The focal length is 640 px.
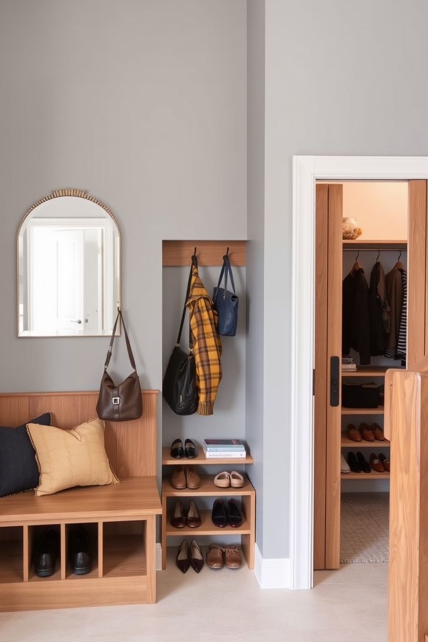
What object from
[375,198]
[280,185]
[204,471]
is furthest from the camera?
[375,198]

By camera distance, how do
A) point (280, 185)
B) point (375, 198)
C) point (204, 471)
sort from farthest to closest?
point (375, 198), point (204, 471), point (280, 185)

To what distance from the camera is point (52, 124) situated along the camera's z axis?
3250mm

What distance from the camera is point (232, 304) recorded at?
3260 mm

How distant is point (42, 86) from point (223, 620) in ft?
8.80

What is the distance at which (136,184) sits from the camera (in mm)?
3312

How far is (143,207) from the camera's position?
10.9ft

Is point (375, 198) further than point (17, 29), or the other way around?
point (375, 198)

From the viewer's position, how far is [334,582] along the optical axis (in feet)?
10.3

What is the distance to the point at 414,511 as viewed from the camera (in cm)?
133

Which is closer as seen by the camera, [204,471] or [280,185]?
[280,185]

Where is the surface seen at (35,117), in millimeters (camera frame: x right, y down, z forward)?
(-901, -1026, 3231)

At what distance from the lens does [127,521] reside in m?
3.19

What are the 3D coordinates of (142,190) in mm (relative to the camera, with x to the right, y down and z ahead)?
(-371, -674, 3316)

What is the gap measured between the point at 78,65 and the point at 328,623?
9.52 feet

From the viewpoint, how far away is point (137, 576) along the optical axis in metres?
2.91

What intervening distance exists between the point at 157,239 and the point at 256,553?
168 cm

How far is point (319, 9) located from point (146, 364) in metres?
1.90

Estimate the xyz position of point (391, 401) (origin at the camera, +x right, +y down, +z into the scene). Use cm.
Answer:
(38, 17, 138)

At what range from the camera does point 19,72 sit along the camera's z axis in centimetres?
321

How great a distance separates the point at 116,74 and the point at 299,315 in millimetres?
1553

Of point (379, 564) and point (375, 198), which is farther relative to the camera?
point (375, 198)

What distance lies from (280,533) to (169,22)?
103 inches
